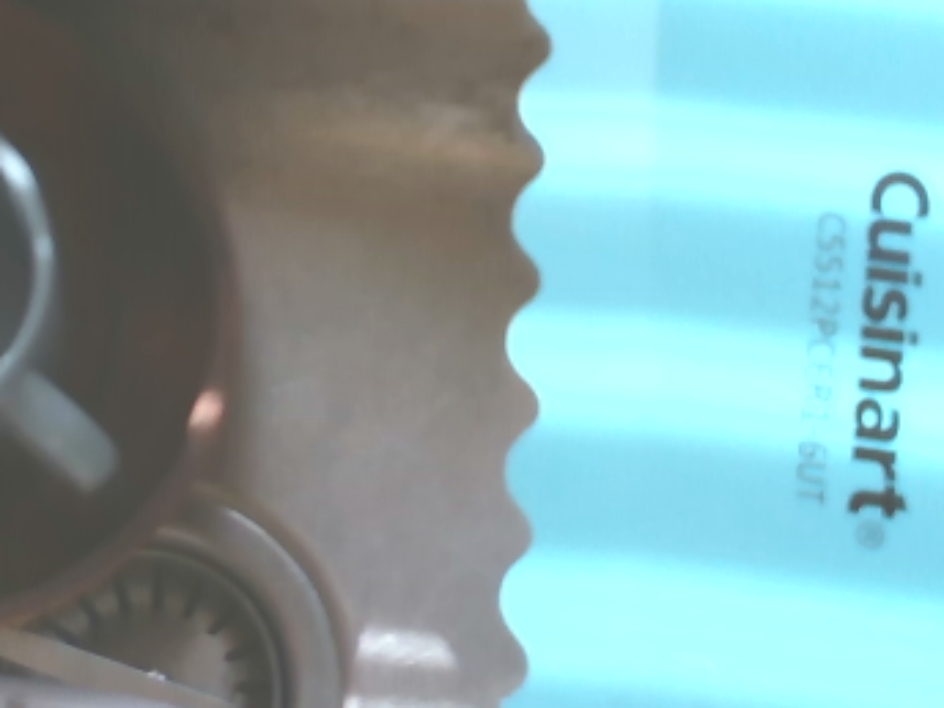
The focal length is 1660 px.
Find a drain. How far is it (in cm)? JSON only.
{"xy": [168, 616], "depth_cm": 48.5}
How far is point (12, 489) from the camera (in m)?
0.443
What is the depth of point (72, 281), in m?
0.457
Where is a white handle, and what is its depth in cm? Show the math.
Position in the image: (45, 421)
Edges: (10, 384), (106, 479)
Size in the image = sqrt((106 - 10)^2 + (479 - 384)^2) = 135 px
Real size ≈ 3.3 cm
Depth = focal length * real size / size in the image = 1660 * 3.3 / 135 = 40.6 cm
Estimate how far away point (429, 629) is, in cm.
46.3
